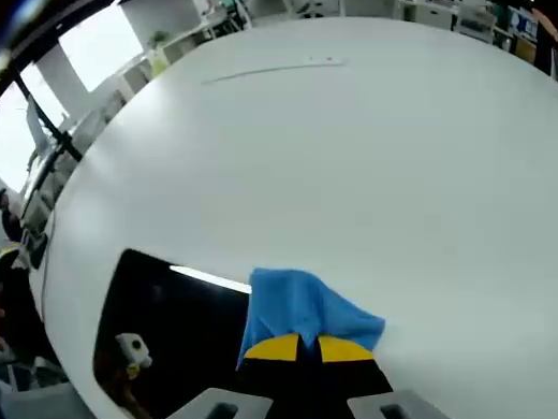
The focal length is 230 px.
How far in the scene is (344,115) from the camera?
230mm

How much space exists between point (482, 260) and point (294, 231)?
0.148 m

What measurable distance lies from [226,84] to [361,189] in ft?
1.113

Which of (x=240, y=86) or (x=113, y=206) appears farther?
(x=240, y=86)

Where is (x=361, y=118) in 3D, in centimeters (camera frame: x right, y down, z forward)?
(8.7, -10.1, 22.1)

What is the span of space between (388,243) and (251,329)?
107 millimetres

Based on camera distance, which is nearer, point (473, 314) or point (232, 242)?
point (473, 314)

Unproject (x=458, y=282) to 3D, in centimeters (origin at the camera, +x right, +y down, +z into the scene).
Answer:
(12.2, 4.6, 11.2)

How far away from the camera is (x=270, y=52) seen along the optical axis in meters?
0.437

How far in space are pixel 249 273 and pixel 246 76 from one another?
0.364 metres

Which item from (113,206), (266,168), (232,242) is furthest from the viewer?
(113,206)

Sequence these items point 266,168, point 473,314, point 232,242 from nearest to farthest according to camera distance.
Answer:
point 473,314
point 232,242
point 266,168

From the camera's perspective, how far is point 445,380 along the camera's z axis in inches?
3.15

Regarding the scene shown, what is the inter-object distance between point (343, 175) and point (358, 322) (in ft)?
0.399

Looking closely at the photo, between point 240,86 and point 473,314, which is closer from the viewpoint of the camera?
point 473,314

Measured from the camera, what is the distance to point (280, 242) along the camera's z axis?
0.165 meters

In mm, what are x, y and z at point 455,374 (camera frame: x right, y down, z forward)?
(110, 101, 80)

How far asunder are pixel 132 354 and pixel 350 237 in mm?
204

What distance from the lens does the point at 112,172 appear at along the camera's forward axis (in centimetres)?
33.2

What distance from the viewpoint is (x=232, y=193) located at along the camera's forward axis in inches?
8.06

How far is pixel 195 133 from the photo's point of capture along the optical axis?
291mm

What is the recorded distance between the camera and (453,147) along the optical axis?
17.3 centimetres

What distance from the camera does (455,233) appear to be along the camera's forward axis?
0.130 metres
